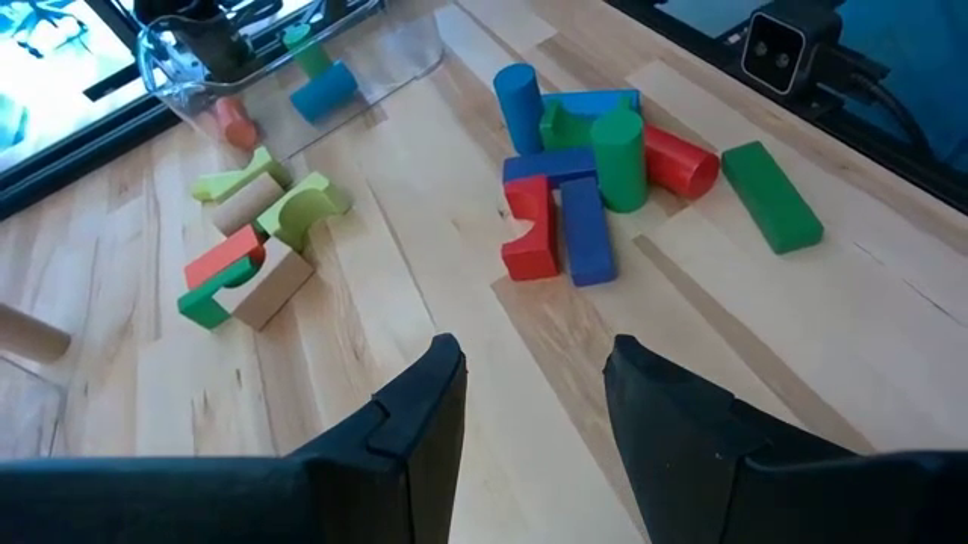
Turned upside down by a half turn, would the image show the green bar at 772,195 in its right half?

no

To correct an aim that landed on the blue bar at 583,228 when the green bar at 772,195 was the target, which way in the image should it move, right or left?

right

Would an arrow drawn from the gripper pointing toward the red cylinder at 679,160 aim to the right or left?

right

